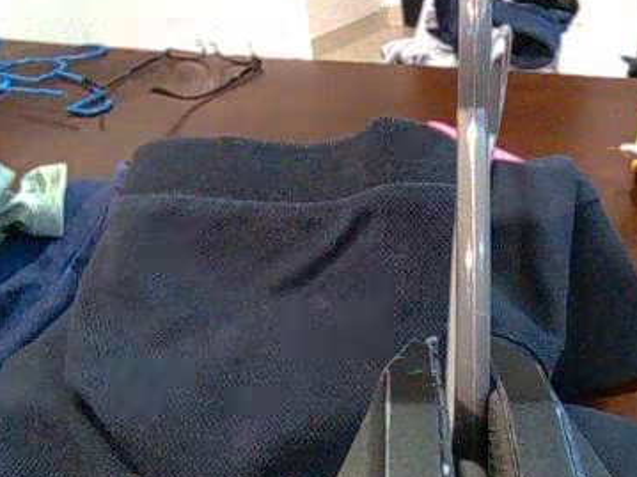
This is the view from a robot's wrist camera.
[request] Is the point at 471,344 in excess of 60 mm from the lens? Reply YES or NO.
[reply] YES.
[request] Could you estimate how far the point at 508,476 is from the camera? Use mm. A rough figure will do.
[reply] 75
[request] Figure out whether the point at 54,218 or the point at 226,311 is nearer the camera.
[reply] point at 226,311
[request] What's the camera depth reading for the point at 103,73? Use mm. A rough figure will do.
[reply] 797
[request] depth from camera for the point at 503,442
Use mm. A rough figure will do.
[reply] 80
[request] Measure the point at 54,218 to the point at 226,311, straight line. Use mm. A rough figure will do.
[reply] 223
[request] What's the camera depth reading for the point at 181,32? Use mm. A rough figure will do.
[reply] 816
